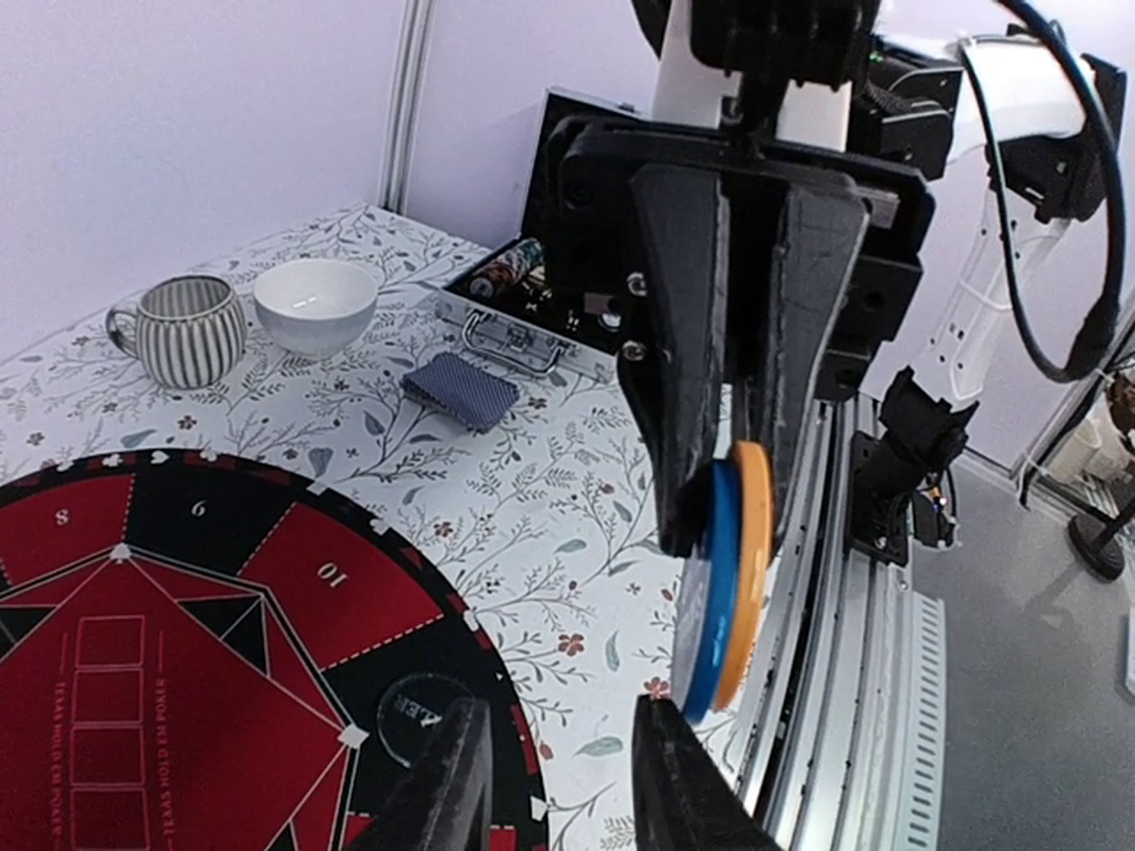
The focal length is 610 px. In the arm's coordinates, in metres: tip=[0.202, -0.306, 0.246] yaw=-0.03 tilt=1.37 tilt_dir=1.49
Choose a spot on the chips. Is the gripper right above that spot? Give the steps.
Chips: at (731, 578)
Going straight down, the gripper lands: below the picture
Offset right in the picture ~ 0.016 m
Offset up in the picture ~ 0.008 m
Picture right, in the arm's axes = (cos(yaw), sin(yaw)) = (cos(-0.03), sin(-0.03)) = (1.000, -0.030)
Picture up, in the arm's axes = (-sin(yaw), cos(yaw)) = (0.030, 1.000)
Move = offset right * picture right + offset up * picture up = 0.016 * (1.000, -0.030) + 0.008 * (0.030, 1.000) = (0.016, 0.008) m
New position = tip + move = (0.202, -0.306) + (0.016, 0.008) = (0.218, -0.298) m
Length of the move = sqrt(0.016**2 + 0.008**2) = 0.018 m
Lined up (within 0.02 m)? 0.018 < 0.02, so yes
